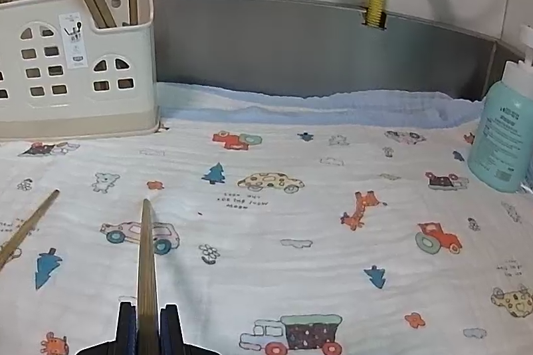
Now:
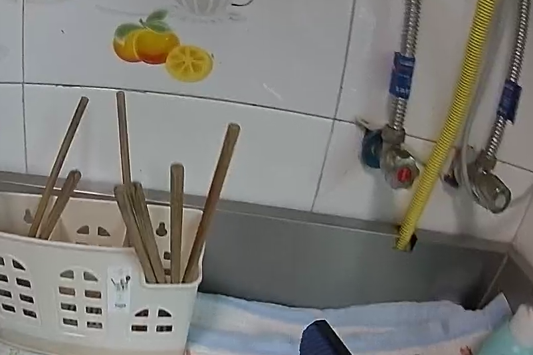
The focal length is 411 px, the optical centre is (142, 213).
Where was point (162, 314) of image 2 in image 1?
[119, 64]
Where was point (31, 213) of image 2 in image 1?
hidden
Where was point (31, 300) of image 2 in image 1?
[1, 77]
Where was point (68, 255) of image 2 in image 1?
[23, 12]
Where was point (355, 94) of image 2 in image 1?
out of view
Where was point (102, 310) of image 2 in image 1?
[63, 69]
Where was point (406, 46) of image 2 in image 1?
out of view
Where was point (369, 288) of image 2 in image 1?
[350, 72]
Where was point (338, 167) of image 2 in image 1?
out of view
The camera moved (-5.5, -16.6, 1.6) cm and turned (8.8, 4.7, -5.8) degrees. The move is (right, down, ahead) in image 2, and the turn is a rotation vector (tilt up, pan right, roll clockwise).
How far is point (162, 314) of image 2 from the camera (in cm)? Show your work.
Match in image 1: (119, 64)
Lens distortion: too large to triangulate
Depth by eye ~ 34.3 cm
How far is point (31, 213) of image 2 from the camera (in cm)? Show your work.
Match in image 1: hidden, so can't triangulate
Depth by eye ~ 36.9 cm
